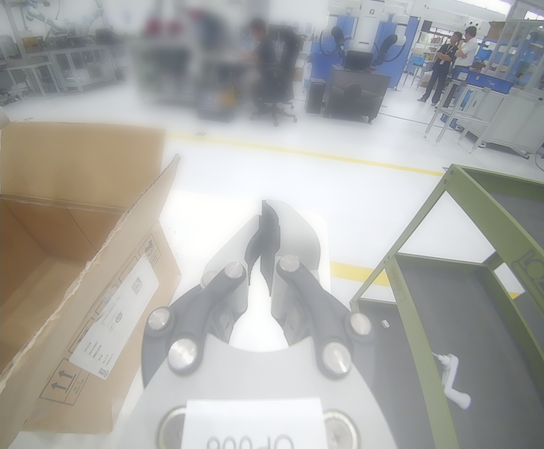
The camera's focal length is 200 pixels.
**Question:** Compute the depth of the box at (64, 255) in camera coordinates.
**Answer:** 0.39 m

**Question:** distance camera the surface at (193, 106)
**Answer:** 3.16 m

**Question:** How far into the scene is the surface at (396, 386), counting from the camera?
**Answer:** 0.65 m

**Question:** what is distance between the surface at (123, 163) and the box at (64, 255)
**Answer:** 0.27 m

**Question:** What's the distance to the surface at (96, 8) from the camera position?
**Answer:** 3.80 m

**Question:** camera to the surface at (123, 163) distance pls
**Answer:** 0.28 m

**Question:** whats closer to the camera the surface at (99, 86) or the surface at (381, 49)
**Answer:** the surface at (381, 49)

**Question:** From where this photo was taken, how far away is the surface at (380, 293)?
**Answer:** 1.03 m

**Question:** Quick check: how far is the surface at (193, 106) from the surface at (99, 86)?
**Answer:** 2.68 m

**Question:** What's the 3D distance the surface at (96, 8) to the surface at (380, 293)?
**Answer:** 6.96 m

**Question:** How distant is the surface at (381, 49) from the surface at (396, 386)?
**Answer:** 3.71 m

